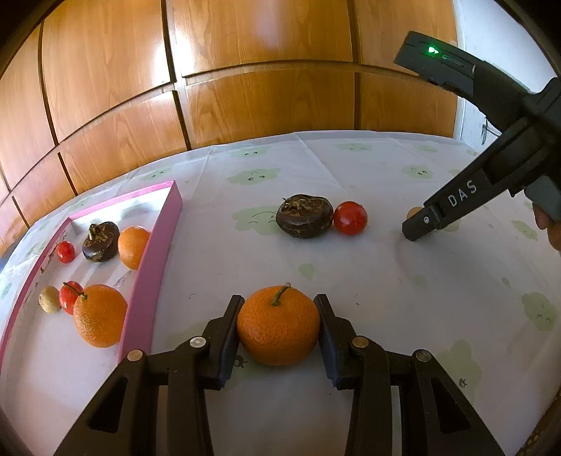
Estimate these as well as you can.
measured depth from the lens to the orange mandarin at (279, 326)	82 mm
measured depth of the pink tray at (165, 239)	163 mm
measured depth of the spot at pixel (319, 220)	159 mm
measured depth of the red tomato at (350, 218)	158 mm
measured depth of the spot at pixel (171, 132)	375 mm
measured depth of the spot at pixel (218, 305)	129 mm
